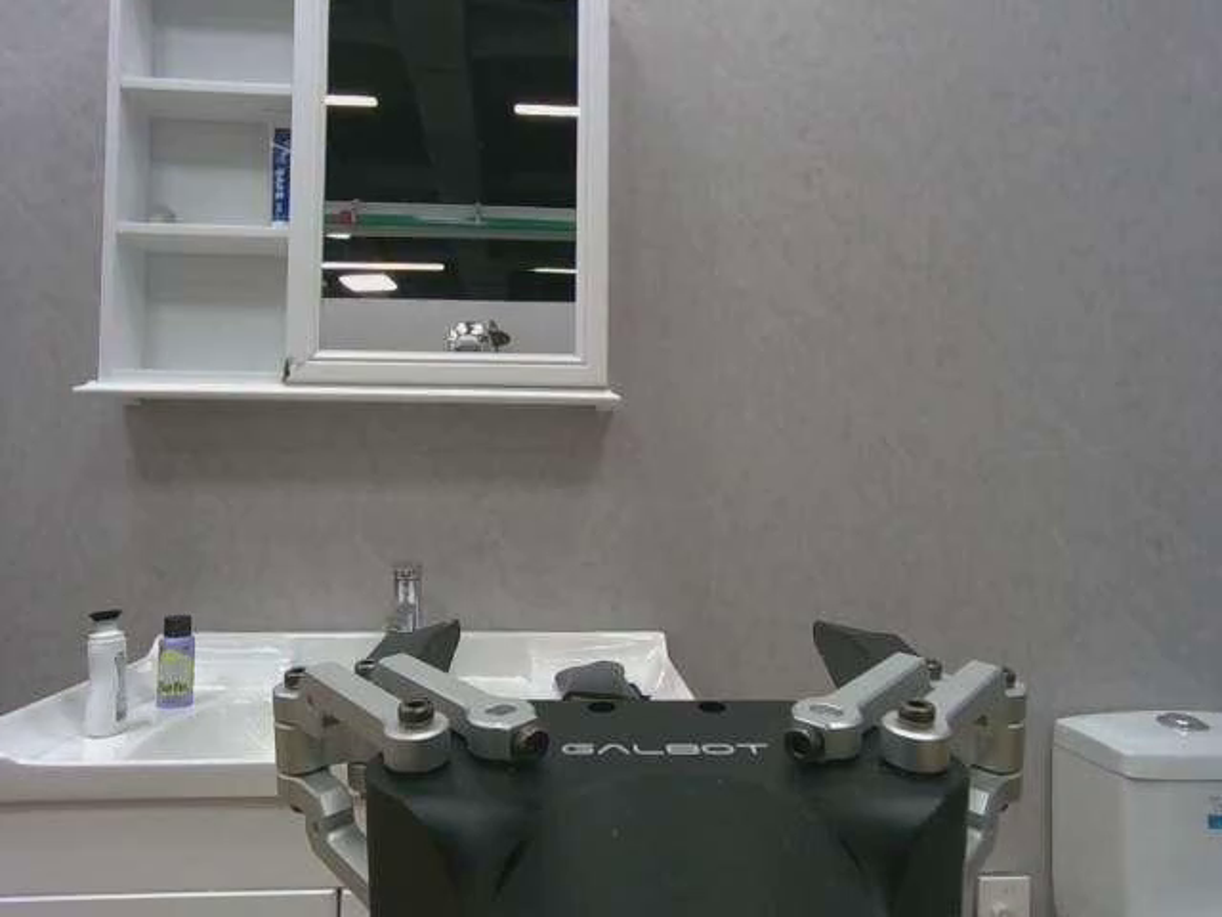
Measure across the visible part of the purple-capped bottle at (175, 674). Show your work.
Actual size ≈ 12.2 cm
Edges: (175, 616), (175, 707)
Size in the image = 707 − 616 = 91 px
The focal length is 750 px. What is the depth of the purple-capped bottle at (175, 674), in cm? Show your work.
Depth = focal length × actual size / size in the image = 750 × 12.2 / 91 = 100.5 cm
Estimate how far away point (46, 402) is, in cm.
116.0
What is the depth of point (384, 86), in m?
1.128
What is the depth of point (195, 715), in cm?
97.9
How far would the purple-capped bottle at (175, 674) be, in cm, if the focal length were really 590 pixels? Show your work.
Depth = focal length × actual size / size in the image = 590 × 12.2 / 91 = 79.1 cm
